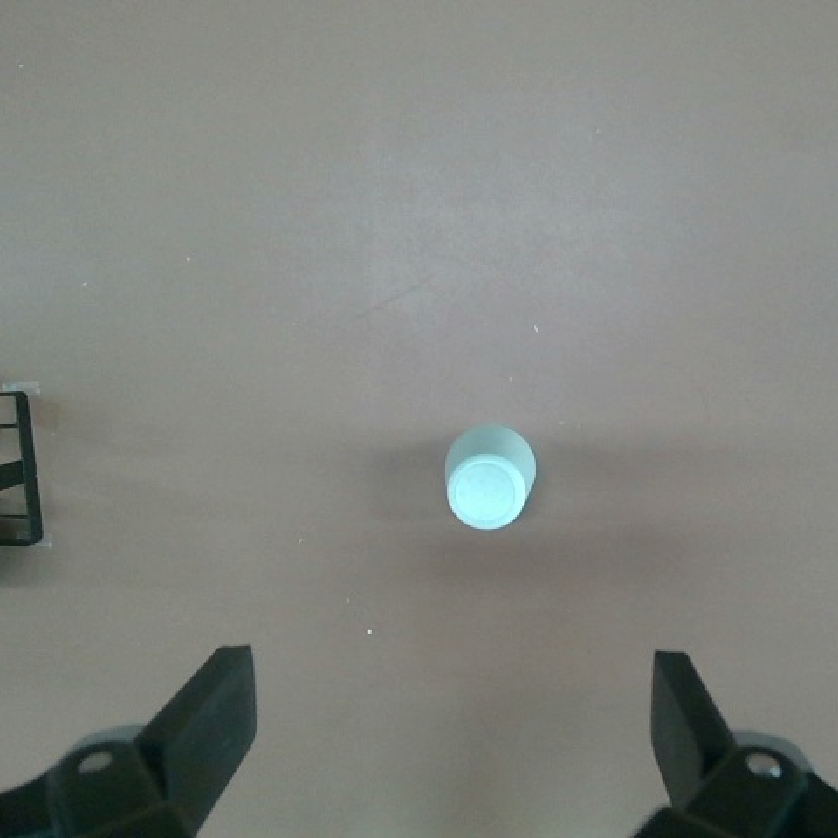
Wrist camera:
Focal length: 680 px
### What is the remaining forward travel for the fingers to reach the light blue cup at [491, 461], in millimeters? Just the number.
320

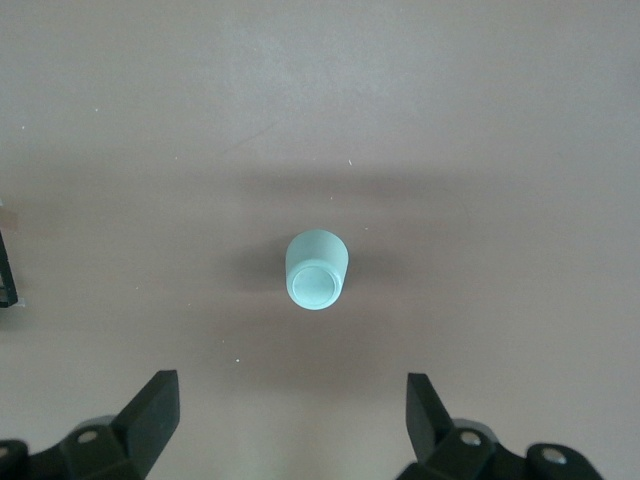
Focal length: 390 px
### What is the remaining forward travel for the fingers to reach the pale mint green cup, in millimeters? Just the number.
242

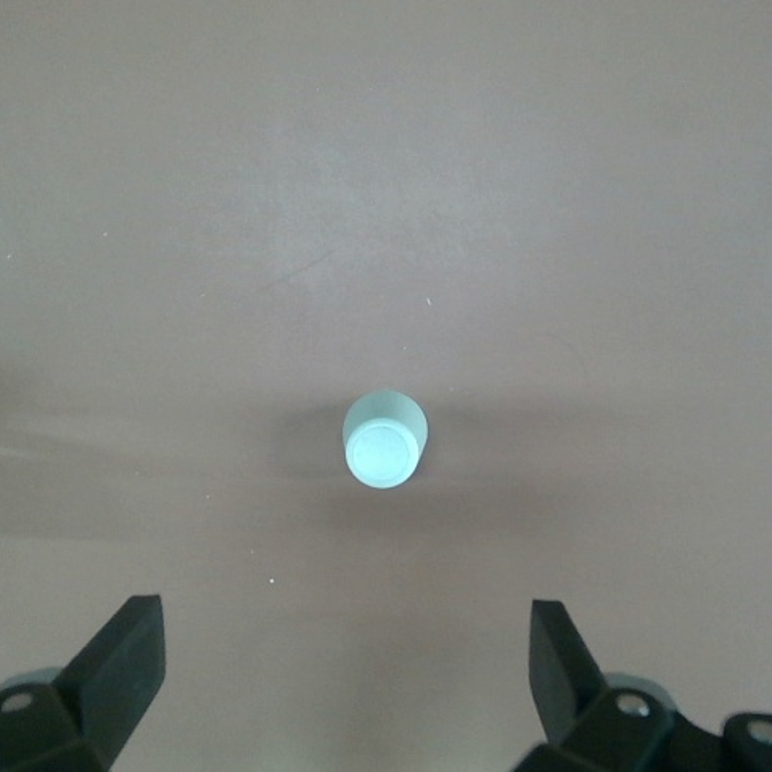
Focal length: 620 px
### What is the remaining forward travel for the fingers to reach the light blue cup at [385, 422], in millimeters? Just the number.
317

